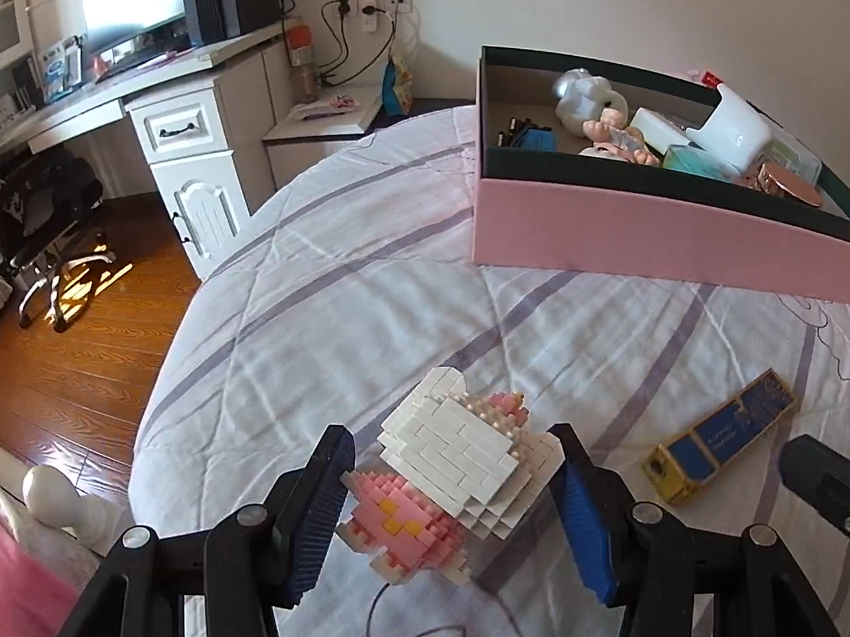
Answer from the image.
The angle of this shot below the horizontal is 48°.
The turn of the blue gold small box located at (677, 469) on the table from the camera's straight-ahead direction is 71°.
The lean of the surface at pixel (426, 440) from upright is 74°.
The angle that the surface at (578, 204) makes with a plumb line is 2°.
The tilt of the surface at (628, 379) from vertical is 90°.
